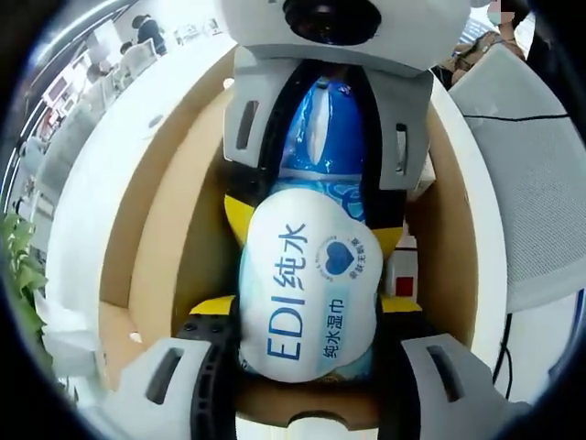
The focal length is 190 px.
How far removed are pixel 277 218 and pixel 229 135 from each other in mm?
53

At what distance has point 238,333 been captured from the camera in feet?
0.28

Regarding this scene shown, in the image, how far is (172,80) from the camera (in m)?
0.36

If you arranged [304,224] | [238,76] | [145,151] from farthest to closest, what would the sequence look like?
[145,151] > [304,224] > [238,76]

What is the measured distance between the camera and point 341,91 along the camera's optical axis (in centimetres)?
16.3

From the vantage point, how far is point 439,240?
11.1 cm

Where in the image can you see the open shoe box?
(160, 220)

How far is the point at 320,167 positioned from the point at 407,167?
0.07 metres

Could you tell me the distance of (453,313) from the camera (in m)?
0.07

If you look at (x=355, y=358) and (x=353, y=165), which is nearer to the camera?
(x=355, y=358)

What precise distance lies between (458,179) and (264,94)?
124 millimetres

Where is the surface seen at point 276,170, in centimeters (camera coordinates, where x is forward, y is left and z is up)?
(10.8, 1.4, 2.4)

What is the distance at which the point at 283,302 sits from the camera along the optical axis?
92mm

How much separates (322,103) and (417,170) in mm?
112

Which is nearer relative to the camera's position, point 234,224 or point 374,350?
point 374,350

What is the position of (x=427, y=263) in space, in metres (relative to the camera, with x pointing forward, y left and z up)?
(0.121, -0.095, -0.038)

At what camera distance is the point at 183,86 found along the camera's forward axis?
32.3 cm

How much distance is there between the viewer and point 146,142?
0.830 ft

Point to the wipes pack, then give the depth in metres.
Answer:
(309, 292), 0.092 metres
